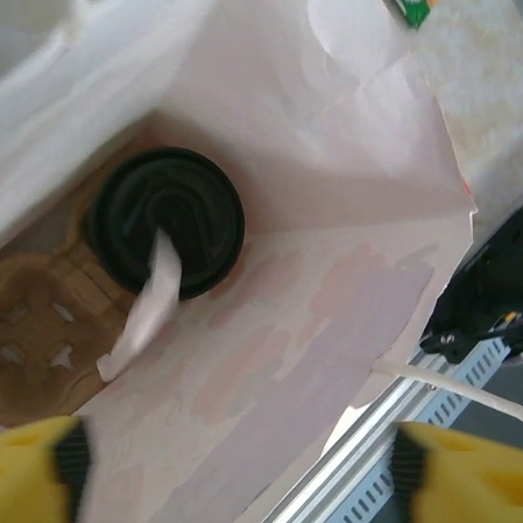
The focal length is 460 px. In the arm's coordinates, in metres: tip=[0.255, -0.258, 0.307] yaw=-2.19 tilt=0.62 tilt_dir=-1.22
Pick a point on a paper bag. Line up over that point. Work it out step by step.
Paper bag: at (295, 87)
Where the gripper would land: (106, 336)
Offset right in the picture ≈ 0.047 m
Offset up in the picture ≈ 0.110 m
Picture right, in the arm's axes = (cos(yaw), sin(yaw)) = (cos(-2.19), sin(-2.19)) = (-0.580, -0.814)
Picture up, in the arm's axes = (-sin(yaw), cos(yaw)) = (0.814, -0.580)
Move = offset right × picture right + offset up × picture up = 0.047 × (-0.580, -0.814) + 0.110 × (0.814, -0.580) = (0.062, -0.102) m
New position = tip + move = (0.255, -0.258) + (0.062, -0.102) = (0.317, -0.360) m
Distance to move = √(0.062² + (-0.102)²) = 0.119 m
Lined up before the move (within 0.02 m)? 0.119 ≥ 0.02, so no
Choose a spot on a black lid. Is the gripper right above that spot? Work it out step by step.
Black lid: at (170, 190)
Where the gripper would land: (106, 336)
Offset right in the picture ≈ 0.022 m
Offset up in the picture ≈ 0.087 m
Picture right, in the arm's axes = (cos(yaw), sin(yaw)) = (cos(-2.19), sin(-2.19)) = (-0.580, -0.814)
Picture up, in the arm's axes = (-sin(yaw), cos(yaw)) = (0.814, -0.580)
Move = offset right × picture right + offset up × picture up = 0.022 × (-0.580, -0.814) + 0.087 × (0.814, -0.580) = (0.058, -0.068) m
New position = tip + move = (0.255, -0.258) + (0.058, -0.068) = (0.313, -0.326) m
Distance to move = √(0.058² + (-0.068)²) = 0.089 m
Lined up (within 0.02 m)? 0.089 ≥ 0.02, so no
